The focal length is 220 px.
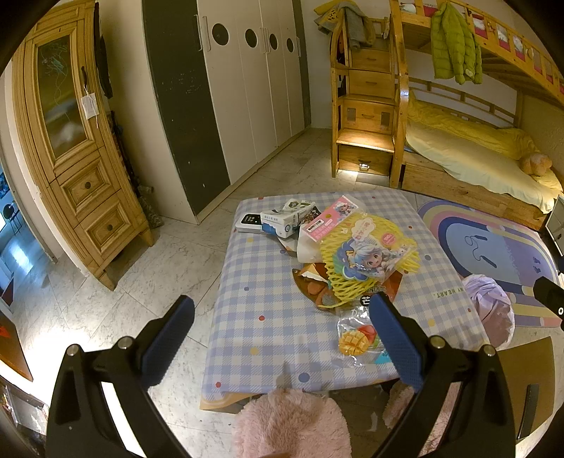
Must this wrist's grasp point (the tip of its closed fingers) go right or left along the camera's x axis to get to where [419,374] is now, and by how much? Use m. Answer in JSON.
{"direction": "right", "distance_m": 0.049}

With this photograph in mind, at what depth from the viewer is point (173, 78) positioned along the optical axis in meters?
0.736

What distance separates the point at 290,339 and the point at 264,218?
23.1 cm

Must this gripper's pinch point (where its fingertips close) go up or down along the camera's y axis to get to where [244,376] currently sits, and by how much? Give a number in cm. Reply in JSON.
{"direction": "down", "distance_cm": 15.3}

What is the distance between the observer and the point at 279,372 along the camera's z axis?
0.251 meters

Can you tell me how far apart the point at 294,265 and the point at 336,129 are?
1224 millimetres

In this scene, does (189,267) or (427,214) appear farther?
(427,214)

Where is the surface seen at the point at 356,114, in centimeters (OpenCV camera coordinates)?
(57.9, -96.0, 141.1)

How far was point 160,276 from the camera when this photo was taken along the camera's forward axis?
96.3 centimetres

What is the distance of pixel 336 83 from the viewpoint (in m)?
1.061

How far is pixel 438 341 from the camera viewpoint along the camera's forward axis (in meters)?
0.061

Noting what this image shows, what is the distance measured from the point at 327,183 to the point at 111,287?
1.503 metres

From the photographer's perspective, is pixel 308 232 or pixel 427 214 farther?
pixel 427 214

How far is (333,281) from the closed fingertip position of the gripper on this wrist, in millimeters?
165

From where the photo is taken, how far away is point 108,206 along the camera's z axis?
2.605 feet

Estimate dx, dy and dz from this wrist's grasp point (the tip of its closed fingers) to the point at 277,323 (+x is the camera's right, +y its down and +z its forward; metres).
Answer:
(-0.005, 0.092, 0.179)

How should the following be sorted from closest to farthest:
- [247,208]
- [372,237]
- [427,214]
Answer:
[372,237] < [247,208] < [427,214]

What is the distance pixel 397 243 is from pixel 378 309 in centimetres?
19.2

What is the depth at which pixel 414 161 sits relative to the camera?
1.145m

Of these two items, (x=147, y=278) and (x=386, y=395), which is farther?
(x=147, y=278)

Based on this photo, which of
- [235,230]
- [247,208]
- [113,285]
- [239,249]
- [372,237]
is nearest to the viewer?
[372,237]

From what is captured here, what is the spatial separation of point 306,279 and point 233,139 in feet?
4.142

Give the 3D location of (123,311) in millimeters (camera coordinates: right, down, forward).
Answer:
(-762, 353, 804)

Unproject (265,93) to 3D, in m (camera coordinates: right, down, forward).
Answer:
(-0.126, -1.177, 1.474)

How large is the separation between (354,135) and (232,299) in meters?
1.499

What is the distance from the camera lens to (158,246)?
112.9cm

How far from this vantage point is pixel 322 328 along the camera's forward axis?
11.59 inches
